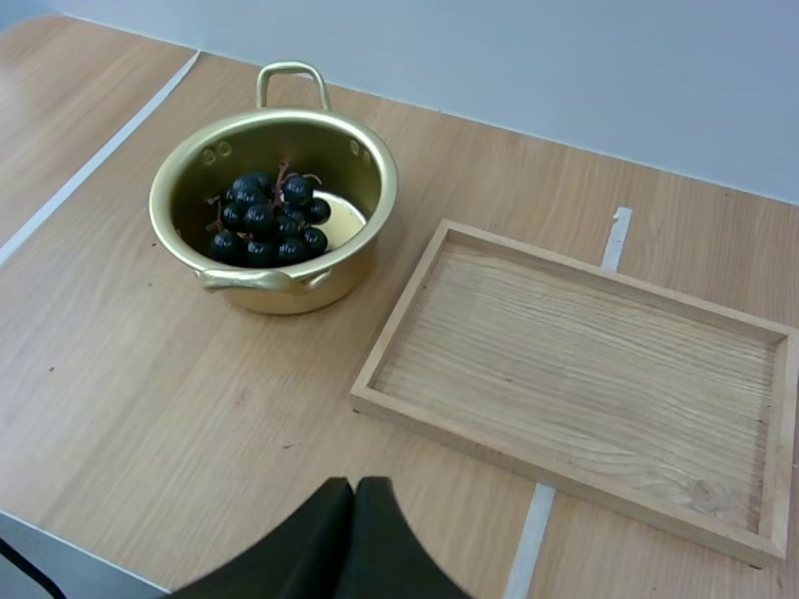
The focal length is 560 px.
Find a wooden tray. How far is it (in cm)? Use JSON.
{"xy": [389, 406], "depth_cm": 34.6}
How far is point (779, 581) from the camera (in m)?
0.316
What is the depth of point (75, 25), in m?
0.598
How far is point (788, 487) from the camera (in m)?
0.320
